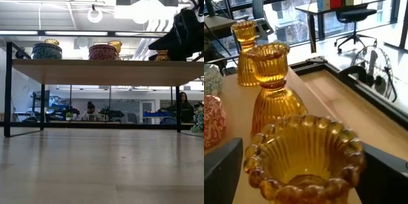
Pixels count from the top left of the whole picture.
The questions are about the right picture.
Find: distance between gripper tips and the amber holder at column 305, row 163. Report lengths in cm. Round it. 1 cm.
